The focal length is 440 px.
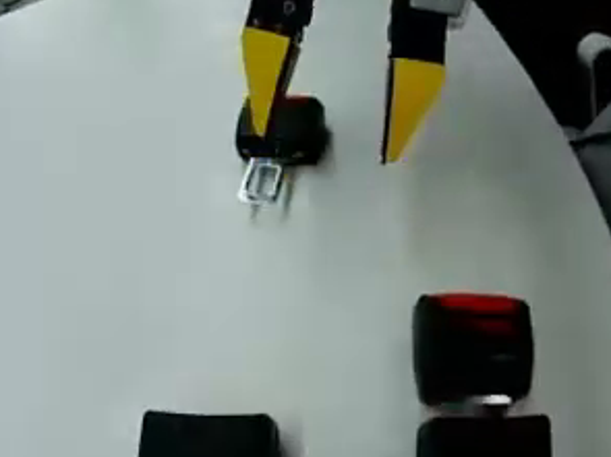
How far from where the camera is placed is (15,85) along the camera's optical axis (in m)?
0.389

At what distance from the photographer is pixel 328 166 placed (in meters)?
0.261

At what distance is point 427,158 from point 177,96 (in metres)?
0.194

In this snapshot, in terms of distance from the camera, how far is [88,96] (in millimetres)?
344

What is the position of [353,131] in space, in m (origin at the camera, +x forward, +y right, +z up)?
(0.281, 0.032, 0.063)

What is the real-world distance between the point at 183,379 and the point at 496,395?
0.134m

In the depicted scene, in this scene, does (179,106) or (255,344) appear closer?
(255,344)

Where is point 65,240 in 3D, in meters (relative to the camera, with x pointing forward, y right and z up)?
(0.236, -0.144, -0.006)

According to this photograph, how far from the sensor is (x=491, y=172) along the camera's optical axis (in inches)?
10.00

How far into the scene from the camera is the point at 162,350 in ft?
0.625

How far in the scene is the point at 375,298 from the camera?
204mm

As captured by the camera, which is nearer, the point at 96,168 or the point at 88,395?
the point at 88,395

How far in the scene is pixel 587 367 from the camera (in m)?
0.175

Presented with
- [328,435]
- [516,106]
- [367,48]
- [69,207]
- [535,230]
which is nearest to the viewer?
[328,435]

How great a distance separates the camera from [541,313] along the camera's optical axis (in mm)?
194

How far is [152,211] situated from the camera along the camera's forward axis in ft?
0.807

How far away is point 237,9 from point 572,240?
0.392 m

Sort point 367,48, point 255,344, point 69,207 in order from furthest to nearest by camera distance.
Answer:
point 367,48
point 69,207
point 255,344

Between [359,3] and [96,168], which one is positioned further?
[359,3]

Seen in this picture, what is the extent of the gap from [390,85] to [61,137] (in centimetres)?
26.5

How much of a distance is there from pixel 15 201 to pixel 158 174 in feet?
0.370

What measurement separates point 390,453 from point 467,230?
124 mm

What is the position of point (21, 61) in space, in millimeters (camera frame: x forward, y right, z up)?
(437, -343, 223)
